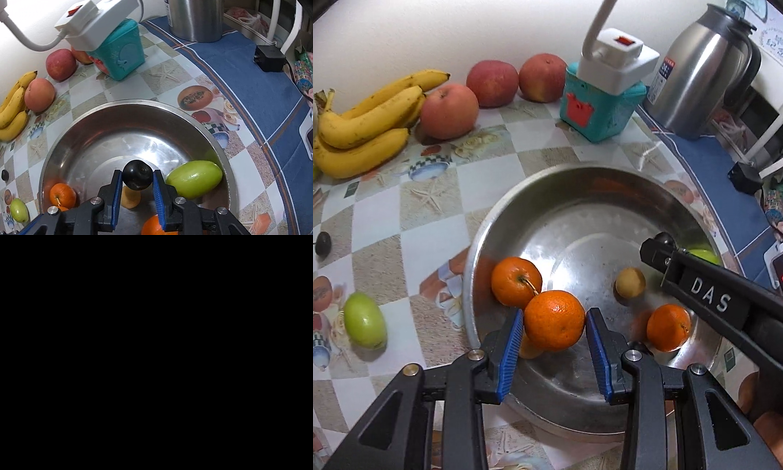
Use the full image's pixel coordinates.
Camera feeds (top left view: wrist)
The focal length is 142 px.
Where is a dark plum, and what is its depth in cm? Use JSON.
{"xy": [137, 174], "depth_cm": 10.9}
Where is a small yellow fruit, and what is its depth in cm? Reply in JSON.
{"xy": [131, 198], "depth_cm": 13.2}
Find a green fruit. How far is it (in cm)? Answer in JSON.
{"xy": [194, 179], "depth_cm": 10.8}
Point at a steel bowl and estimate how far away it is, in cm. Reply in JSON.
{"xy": [90, 127], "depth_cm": 17.5}
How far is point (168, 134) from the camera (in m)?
0.156
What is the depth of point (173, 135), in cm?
15.3
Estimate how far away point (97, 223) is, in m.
0.065
